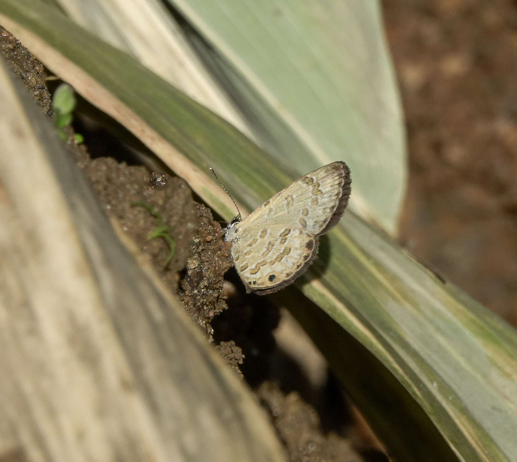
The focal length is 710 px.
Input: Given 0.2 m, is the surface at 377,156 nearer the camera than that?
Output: Yep
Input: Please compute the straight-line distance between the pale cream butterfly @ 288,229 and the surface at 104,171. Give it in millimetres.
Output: ~34 mm
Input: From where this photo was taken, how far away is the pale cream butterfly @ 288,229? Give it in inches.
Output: ~4.1 in
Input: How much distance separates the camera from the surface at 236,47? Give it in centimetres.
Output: ~11.4 cm
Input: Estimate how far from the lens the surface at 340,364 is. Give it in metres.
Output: ~0.097 m
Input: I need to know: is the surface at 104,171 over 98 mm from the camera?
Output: Nope
